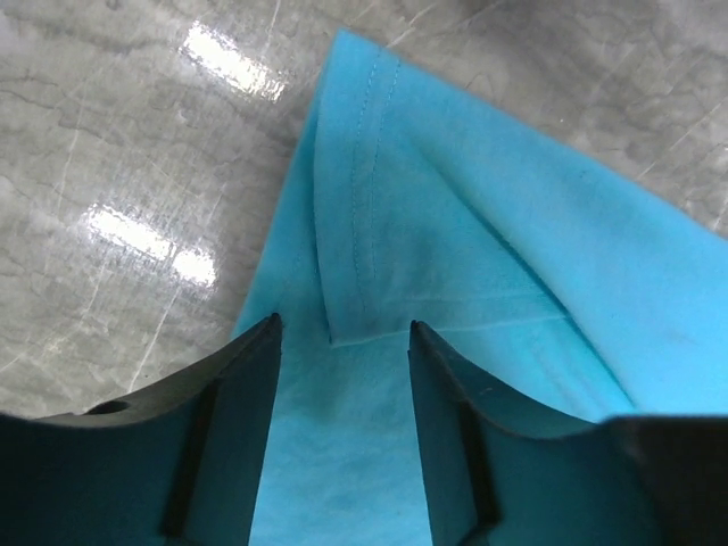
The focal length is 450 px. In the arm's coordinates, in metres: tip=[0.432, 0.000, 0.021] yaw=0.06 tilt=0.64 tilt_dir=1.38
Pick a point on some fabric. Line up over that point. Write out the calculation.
Fabric: pixel (428, 209)
Spot straight below the gripper: (343, 324)
Gap right in the image ~ 0.027 m
Gap up in the image ~ 0.039 m
Image right, in the arm's axes = (cos(yaw), sin(yaw)) = (cos(0.06), sin(0.06)) = (0.998, 0.060)
Image up, in the arm's axes = (-sin(yaw), cos(yaw)) = (-0.060, 0.998)
Move = gap right * image right + gap up * image up = 0.027 * (0.998, 0.060) + 0.039 * (-0.060, 0.998) = (0.025, 0.041) m
Goal = tip + move = (0.432, 0.000) + (0.025, 0.041) = (0.457, 0.041) m
Distance to move = sqrt(0.025**2 + 0.041**2) = 0.048 m
Lined up already (within 0.02 m)? 0.048 >= 0.02, so no
